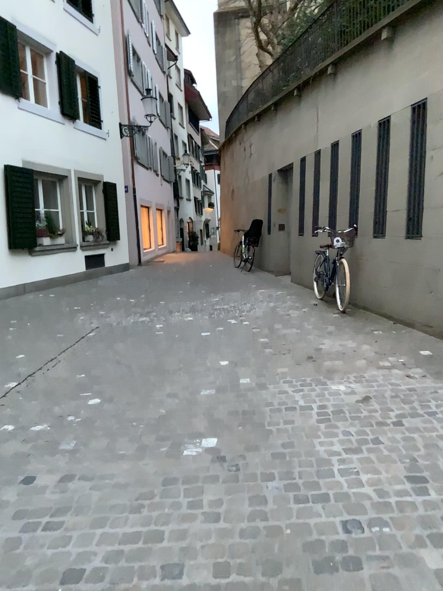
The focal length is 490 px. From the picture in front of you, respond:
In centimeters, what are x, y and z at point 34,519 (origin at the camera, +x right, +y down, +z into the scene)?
(-84, 104, 221)

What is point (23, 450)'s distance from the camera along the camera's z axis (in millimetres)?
2916

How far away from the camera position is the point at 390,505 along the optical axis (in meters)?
2.13

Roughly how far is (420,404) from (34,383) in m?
3.02

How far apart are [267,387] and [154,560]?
6.32 ft

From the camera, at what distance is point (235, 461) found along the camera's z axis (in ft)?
8.57

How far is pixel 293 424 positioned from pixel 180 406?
0.85m

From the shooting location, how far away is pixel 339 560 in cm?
183

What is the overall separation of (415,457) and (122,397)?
2.11 m

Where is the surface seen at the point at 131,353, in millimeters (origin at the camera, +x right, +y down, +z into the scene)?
(-892, 644, 4918)

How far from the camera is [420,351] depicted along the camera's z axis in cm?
421

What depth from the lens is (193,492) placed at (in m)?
2.35

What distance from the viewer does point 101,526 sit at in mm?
2131

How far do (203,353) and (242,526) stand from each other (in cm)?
273

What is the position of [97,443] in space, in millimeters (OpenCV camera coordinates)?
(-741, 924, 2941)

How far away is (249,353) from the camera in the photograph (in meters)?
4.64

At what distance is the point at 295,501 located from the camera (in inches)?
87.2
